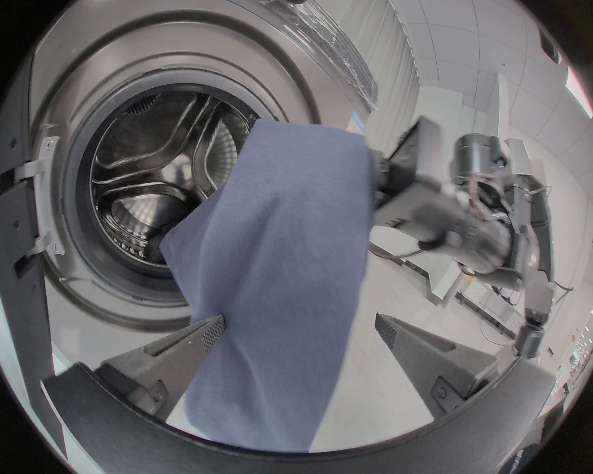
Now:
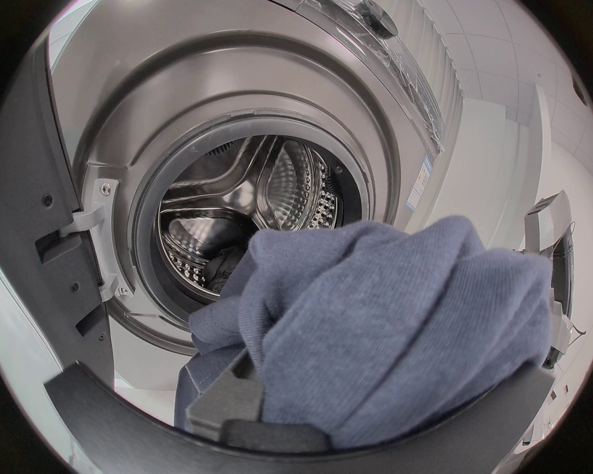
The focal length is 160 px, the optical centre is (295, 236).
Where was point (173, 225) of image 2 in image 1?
[117, 208]
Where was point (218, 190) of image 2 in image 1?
[157, 165]
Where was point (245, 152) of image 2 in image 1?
[181, 126]
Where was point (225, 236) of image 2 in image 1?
[167, 216]
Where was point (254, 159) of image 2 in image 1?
[190, 132]
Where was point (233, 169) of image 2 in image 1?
[171, 143]
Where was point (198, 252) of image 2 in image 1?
[142, 235]
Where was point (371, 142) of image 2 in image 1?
[282, 90]
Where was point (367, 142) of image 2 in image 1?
[278, 90]
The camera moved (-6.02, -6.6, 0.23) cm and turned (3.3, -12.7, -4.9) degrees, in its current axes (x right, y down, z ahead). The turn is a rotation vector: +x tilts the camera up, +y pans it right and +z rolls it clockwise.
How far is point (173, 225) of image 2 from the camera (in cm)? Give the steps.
Same point in image 1: (117, 208)
Lens distortion: too large to triangulate
Depth by eye ≈ 37.5 cm
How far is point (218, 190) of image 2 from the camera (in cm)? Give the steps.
Same point in image 1: (157, 165)
Lens distortion: too large to triangulate
Depth by eye ≈ 38.2 cm
